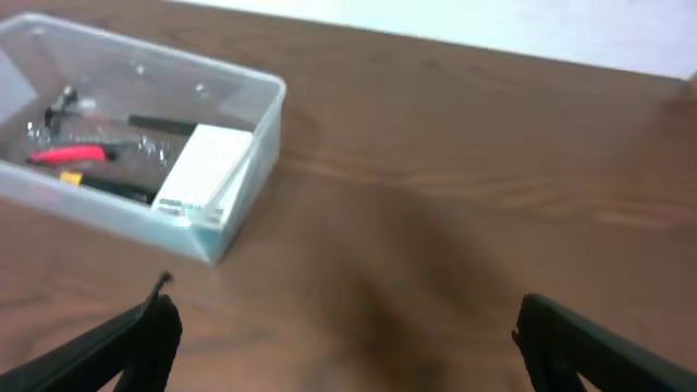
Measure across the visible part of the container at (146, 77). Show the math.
Actual size ≈ 19.4 cm
Edge pixels: (103, 228), (150, 43)
Apparent size = sqrt((150 - 103)^2 + (228 - 43)^2) = 191 px
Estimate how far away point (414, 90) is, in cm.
52.1
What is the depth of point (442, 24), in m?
0.595
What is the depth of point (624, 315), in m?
0.338
